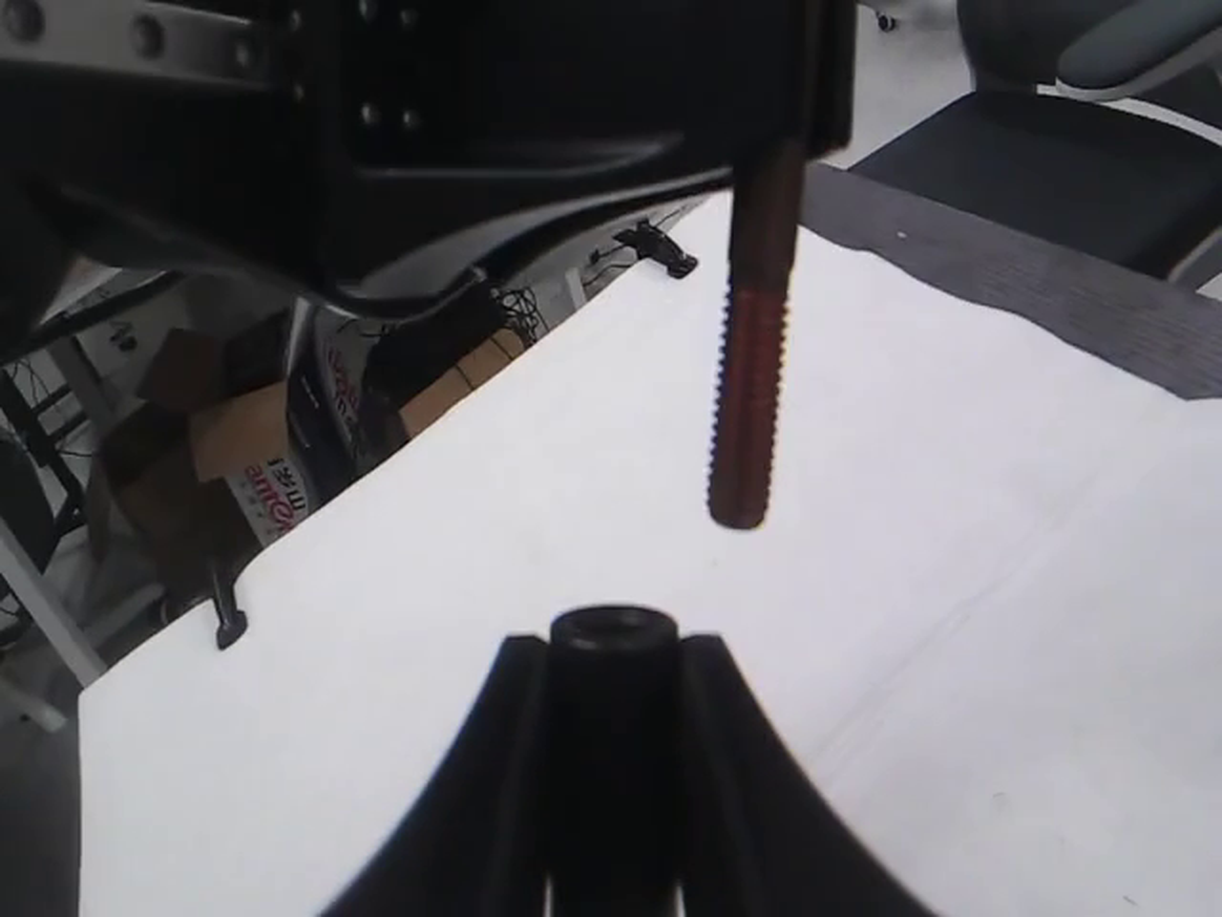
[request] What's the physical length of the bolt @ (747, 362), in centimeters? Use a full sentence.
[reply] Tip to tip, the bolt @ (747, 362) measures about 4.2 centimeters.
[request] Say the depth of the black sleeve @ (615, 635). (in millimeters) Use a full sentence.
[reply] The camera sees the black sleeve @ (615, 635) at a depth of 102 millimeters.
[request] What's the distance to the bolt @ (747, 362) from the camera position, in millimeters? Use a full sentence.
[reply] From the viewpoint of this photo, the bolt @ (747, 362) is 103 millimeters away.
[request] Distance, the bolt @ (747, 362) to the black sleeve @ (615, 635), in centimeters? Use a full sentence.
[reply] The distance separating the bolt @ (747, 362) and the black sleeve @ (615, 635) is roughly 3.3 centimeters.
